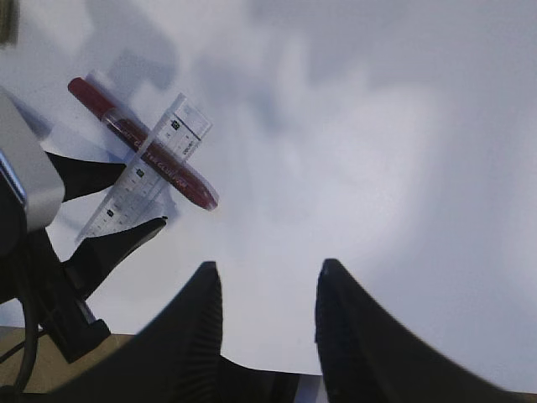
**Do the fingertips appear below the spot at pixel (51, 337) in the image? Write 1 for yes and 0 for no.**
0.

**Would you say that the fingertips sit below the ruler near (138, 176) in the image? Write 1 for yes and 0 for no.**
1.

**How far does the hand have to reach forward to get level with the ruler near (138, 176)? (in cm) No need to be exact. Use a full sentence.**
The ruler near (138, 176) lies ahead of the gripper tips, along the gripper axis, by 17 cm.

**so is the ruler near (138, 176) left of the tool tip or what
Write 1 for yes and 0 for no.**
1

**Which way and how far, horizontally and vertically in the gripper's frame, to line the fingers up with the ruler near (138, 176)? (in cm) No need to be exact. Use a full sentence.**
Aligning the claw with the ruler near (138, 176) in the gripper frame takes 9 cm to the left and 4 cm down.

